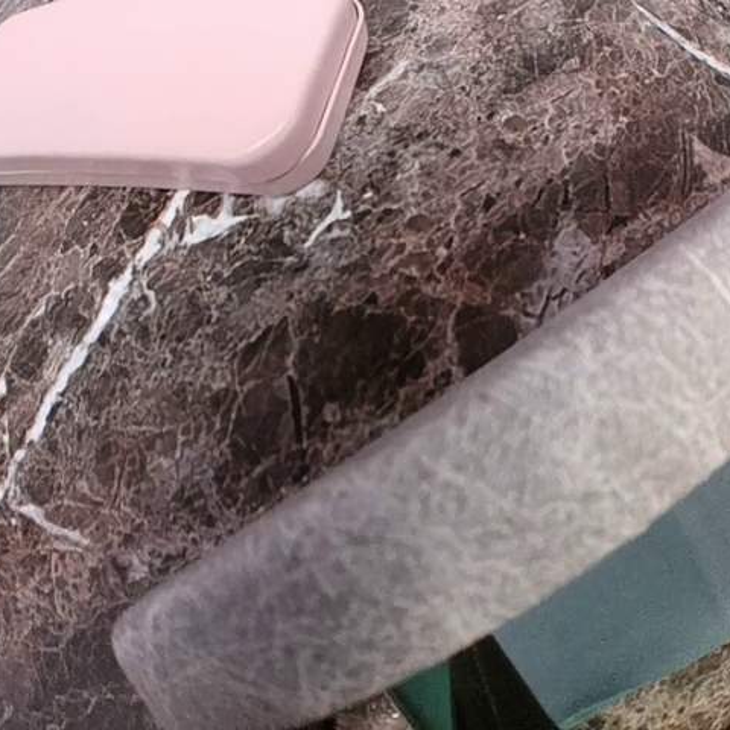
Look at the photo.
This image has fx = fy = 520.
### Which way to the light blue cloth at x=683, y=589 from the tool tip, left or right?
right

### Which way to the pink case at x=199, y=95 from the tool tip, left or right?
left

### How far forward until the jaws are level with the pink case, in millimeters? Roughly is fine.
roughly 68 mm

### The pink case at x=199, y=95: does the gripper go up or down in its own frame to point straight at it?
up

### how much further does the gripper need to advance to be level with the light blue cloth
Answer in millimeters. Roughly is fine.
roughly 5 mm

